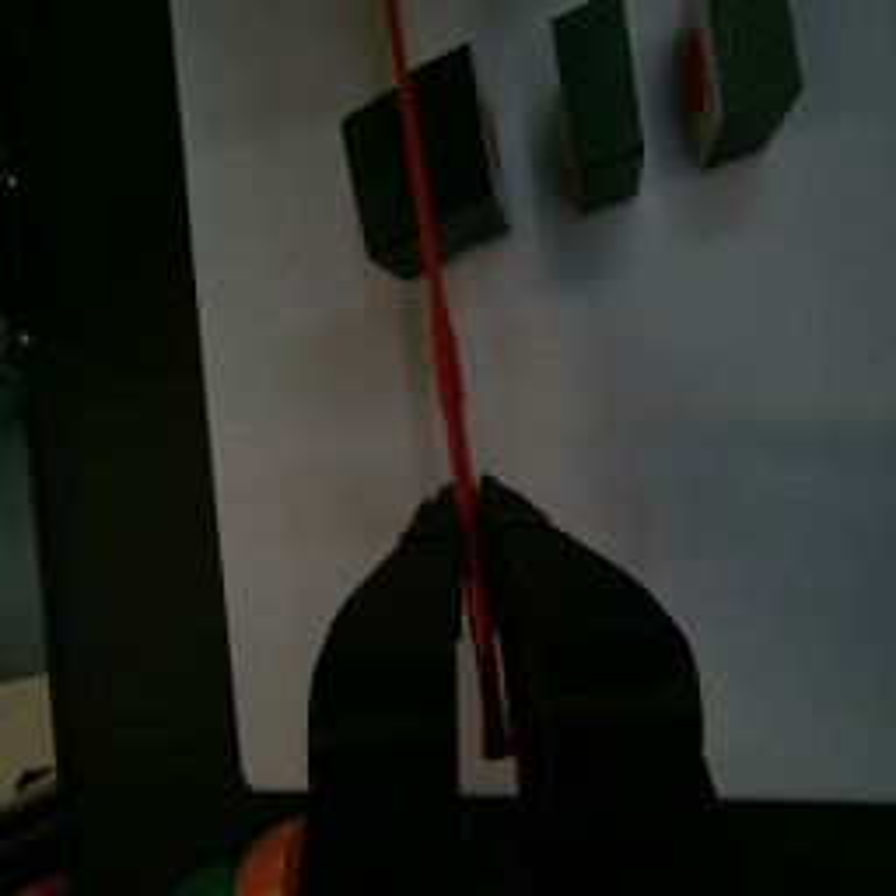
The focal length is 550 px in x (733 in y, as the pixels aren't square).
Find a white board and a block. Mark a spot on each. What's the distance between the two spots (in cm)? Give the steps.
White board: pixel (694, 379), depth ≈ 17.2 cm
Block: pixel (603, 117), depth ≈ 14.3 cm
Difference across the image ≈ 6.1 cm
Depth difference = 17.2 − 14.3 = 2.9 cm
Total distance = √(difference across the image² + depth difference²) = √(6.1² + 2.9²) = 6.8 cm
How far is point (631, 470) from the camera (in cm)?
17.8
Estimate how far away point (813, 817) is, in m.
0.17
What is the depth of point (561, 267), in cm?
18.1
